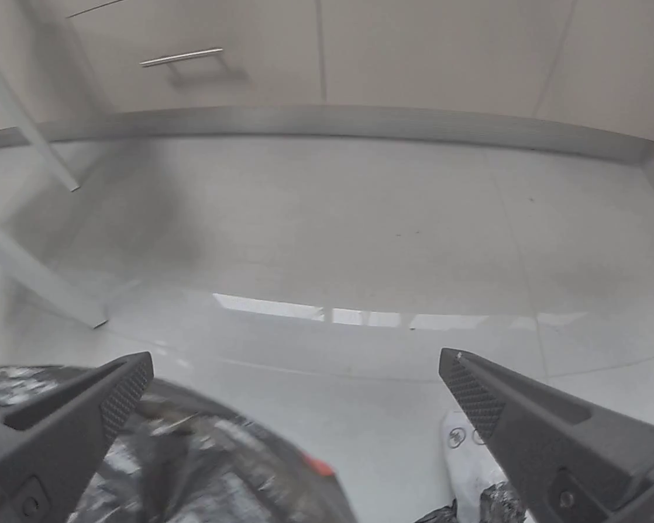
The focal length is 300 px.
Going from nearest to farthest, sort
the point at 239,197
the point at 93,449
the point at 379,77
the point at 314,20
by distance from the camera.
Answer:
the point at 93,449, the point at 314,20, the point at 379,77, the point at 239,197

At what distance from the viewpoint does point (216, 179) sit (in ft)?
1.790

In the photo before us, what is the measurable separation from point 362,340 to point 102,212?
546mm

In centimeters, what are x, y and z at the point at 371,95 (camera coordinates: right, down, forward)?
(7.9, -27.1, 45.5)

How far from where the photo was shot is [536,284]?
42.6cm

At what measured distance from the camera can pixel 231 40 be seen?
1.229 feet

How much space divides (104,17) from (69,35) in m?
0.106

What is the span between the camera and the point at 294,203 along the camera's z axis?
514 mm

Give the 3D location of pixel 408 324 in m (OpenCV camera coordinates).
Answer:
(0.108, 0.085, 0.408)

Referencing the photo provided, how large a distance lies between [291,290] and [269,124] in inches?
14.65

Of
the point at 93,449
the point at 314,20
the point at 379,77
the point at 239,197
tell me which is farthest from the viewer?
the point at 239,197

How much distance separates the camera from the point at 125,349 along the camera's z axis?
38.7cm

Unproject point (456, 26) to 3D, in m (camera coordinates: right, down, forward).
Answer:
(0.196, -0.323, 0.336)

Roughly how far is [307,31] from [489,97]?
1.043 ft

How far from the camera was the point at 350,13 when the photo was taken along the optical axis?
33.6cm

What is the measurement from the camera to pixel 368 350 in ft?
1.286

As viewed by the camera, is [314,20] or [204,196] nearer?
[314,20]

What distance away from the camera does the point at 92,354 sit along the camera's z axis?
376 millimetres

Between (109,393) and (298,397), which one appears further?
(298,397)

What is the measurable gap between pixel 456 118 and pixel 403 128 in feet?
0.359

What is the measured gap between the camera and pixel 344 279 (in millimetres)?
441

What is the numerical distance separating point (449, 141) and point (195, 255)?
0.548 meters

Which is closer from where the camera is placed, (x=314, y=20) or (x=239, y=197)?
(x=314, y=20)
